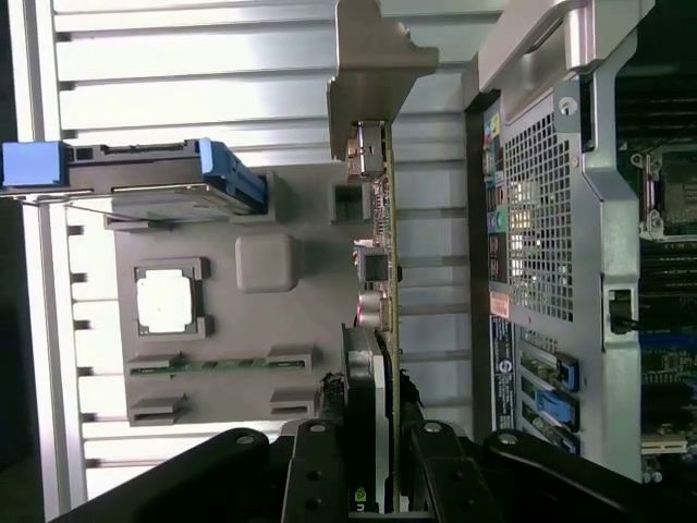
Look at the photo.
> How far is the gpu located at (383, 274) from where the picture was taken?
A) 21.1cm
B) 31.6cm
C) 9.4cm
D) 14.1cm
D
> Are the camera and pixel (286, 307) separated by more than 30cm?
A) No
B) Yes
B
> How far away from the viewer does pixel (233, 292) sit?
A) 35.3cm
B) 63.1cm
A
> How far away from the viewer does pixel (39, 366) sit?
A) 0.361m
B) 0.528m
A
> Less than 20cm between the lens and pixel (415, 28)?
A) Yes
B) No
B
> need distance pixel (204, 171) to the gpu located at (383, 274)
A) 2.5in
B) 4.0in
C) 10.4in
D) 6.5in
B
